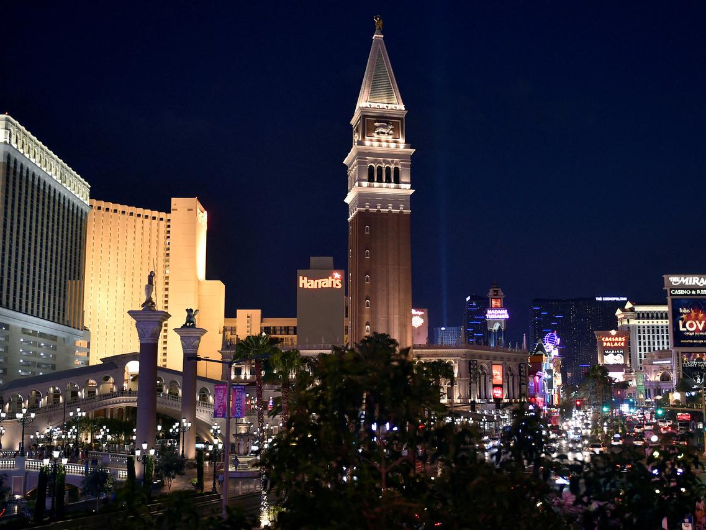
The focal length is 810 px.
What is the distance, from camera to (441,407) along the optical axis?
52.9 feet

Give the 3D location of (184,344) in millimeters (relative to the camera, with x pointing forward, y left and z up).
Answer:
(66609, 13842, -6532)

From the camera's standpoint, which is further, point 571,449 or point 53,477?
point 53,477

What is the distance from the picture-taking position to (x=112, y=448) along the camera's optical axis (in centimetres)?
7496

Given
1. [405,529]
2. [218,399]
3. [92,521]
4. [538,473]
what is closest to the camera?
[405,529]

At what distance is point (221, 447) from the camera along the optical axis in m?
78.3

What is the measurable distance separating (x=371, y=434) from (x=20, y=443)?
70880 mm

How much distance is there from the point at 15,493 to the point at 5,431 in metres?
24.2

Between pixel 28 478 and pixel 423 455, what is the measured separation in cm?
4785

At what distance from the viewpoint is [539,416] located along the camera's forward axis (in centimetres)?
1840

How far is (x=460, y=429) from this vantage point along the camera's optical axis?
58.6 ft

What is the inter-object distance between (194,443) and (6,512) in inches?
868

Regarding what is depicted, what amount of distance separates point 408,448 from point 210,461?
63.2 meters

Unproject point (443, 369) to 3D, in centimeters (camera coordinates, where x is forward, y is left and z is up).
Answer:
(7703, -850, -988)

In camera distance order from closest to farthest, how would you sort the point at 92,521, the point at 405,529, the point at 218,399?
the point at 405,529, the point at 92,521, the point at 218,399

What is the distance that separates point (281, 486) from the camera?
50.1ft

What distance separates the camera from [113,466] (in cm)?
5910

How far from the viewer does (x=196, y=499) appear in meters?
46.8

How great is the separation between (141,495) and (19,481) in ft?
155

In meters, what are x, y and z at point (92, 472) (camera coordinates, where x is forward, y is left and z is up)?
(48.68, 15.64, -12.45)

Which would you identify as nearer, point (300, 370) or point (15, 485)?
point (15, 485)

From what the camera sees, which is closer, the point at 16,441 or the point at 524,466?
the point at 524,466
